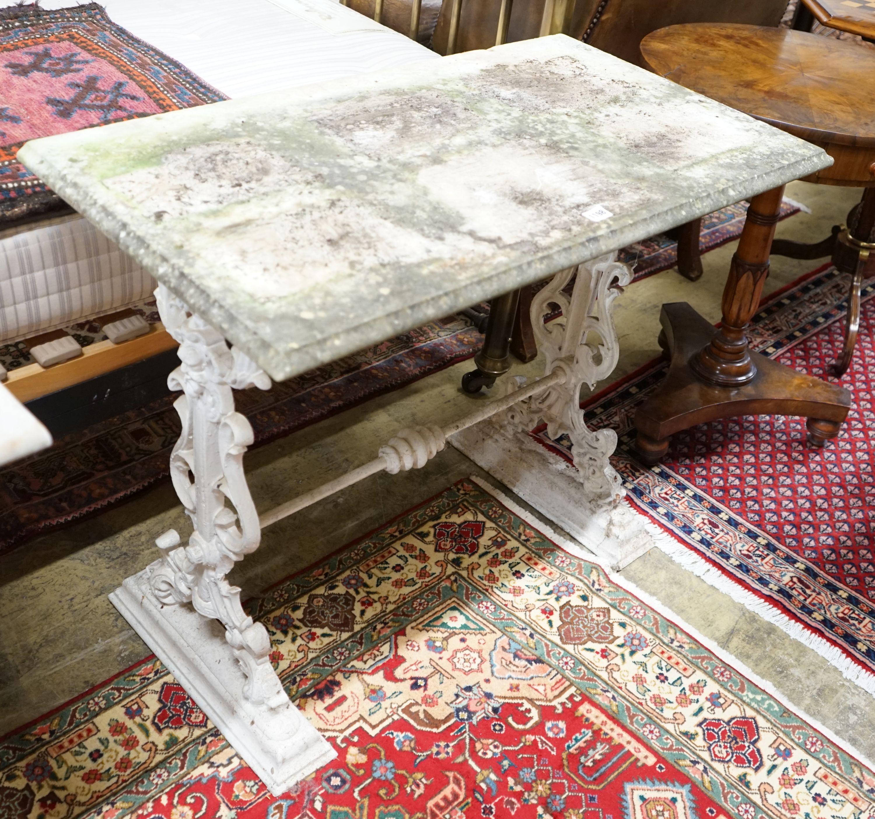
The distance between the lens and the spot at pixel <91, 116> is 2.40 metres.
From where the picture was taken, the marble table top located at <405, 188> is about 2.01 metres away.
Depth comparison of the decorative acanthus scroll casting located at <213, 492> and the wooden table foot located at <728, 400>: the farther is the wooden table foot.
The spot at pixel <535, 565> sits 2.60 metres from the camera.
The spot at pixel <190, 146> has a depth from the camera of 2.03 metres.
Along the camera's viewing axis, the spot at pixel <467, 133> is 2.16 metres out.
